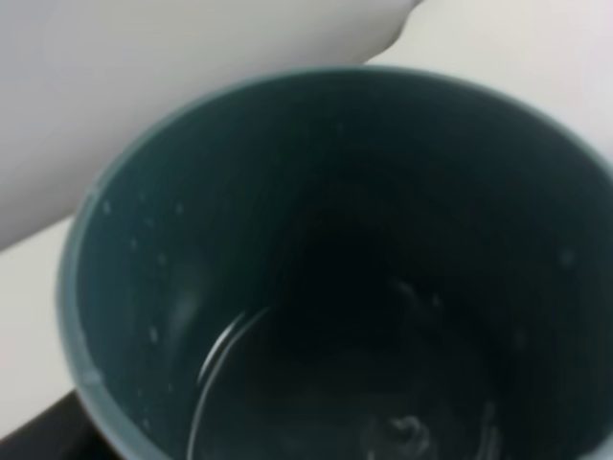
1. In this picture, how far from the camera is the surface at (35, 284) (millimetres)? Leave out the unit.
162
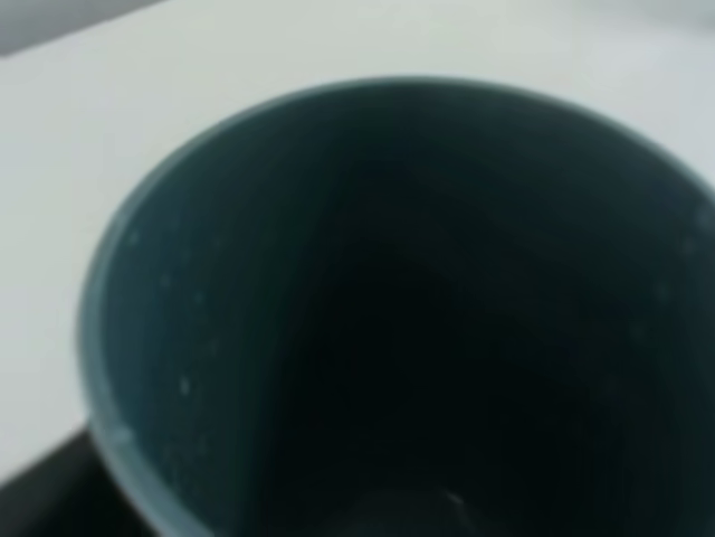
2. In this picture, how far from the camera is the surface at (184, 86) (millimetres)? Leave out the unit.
193
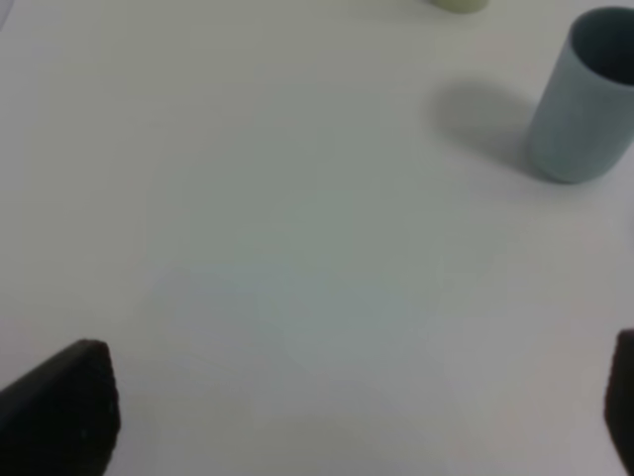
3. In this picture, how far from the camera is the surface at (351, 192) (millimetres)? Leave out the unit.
369
